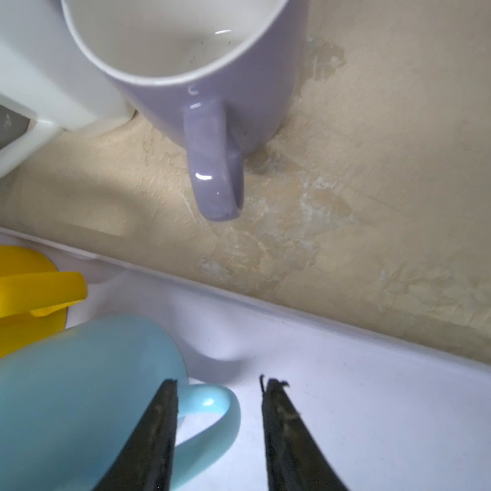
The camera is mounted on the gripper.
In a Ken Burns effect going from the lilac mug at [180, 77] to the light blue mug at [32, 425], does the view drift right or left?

Left.

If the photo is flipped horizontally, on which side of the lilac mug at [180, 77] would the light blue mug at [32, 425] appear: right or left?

Right.

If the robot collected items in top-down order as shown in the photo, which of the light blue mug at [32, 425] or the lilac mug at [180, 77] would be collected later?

The light blue mug.

